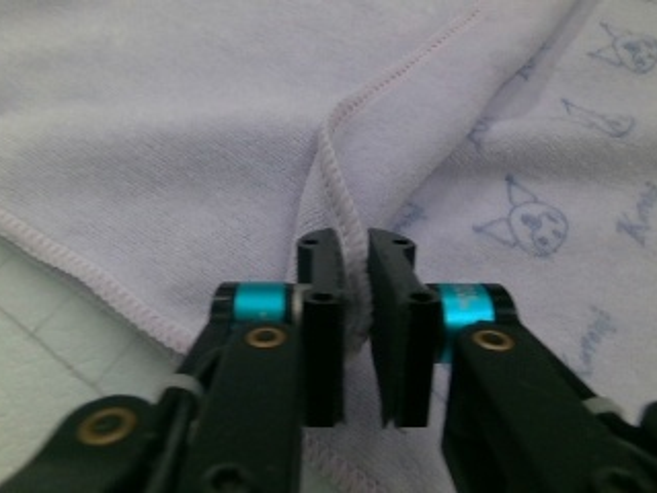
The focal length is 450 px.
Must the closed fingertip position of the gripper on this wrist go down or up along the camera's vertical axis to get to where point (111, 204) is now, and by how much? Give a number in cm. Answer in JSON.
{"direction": "up", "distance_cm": 2.0}

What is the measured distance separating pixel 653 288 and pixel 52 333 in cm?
17.8

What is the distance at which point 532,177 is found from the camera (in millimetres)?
164

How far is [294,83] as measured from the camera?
170 mm

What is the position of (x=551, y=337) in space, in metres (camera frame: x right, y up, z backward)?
(0.056, -0.023, -0.114)

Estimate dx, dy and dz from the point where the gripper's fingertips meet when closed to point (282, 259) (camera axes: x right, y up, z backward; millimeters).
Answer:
(-18, 4, -13)

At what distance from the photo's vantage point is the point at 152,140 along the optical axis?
0.138 meters

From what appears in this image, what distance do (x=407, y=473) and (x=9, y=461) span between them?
94 millimetres

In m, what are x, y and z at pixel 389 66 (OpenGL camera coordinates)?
(0.023, 0.070, -0.175)

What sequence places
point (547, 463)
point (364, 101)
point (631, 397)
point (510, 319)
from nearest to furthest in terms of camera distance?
point (547, 463) < point (510, 319) < point (631, 397) < point (364, 101)

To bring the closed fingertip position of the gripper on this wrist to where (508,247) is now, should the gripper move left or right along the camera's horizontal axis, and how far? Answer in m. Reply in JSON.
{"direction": "right", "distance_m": 0.050}

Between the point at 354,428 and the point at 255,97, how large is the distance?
12.0 centimetres

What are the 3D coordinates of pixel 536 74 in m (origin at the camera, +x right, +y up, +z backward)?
(0.087, 0.072, -0.189)

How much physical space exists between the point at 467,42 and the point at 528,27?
3.1cm

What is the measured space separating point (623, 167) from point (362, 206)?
0.333 feet

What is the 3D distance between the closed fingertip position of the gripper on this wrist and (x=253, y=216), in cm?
3.7

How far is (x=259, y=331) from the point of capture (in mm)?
72

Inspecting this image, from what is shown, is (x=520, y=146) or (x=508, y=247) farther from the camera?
(x=520, y=146)

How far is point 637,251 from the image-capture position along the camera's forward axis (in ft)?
0.470

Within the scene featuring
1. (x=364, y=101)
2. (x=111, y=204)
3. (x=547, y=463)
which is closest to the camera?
(x=547, y=463)

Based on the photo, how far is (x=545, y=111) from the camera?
6.98 inches

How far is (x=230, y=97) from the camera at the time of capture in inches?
6.36

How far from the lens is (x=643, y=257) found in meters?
0.147

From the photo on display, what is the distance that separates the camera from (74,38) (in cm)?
17.0

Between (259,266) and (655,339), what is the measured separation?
0.380 ft

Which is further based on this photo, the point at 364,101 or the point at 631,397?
the point at 364,101

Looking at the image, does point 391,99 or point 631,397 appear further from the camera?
point 391,99
